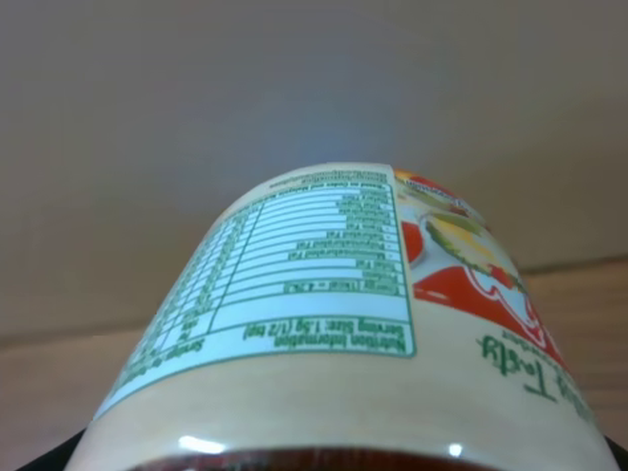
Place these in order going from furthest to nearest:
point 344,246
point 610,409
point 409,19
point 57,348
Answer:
point 57,348 > point 610,409 > point 409,19 > point 344,246

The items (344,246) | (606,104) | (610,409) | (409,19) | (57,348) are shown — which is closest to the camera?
(344,246)

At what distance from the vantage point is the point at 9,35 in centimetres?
21.0

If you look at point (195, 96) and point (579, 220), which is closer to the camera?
point (195, 96)

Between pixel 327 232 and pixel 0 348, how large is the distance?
1.833 feet

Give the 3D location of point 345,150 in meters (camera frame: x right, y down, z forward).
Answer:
(0.020, -0.052, 0.264)

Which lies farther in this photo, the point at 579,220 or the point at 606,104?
the point at 579,220

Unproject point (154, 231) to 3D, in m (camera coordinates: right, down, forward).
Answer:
(-0.117, -0.003, 0.328)

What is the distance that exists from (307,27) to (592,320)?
0.321 m

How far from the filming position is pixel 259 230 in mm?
82

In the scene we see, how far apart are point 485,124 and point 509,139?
0.023 metres

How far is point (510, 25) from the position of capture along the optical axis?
0.199 meters

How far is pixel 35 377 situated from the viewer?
46.0 cm

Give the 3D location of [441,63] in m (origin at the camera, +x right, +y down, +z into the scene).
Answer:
(0.066, -0.089, 0.216)

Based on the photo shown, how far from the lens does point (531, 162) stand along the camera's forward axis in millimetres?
269

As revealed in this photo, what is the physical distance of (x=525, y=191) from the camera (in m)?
0.291

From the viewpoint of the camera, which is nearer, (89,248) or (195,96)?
(195,96)

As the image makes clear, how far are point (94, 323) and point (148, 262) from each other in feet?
0.460

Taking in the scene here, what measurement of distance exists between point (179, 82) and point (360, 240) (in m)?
0.191

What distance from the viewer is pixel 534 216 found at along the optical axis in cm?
31.4

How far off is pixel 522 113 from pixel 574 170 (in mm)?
70

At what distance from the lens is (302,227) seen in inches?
3.08

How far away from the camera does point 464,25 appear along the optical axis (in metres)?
0.200
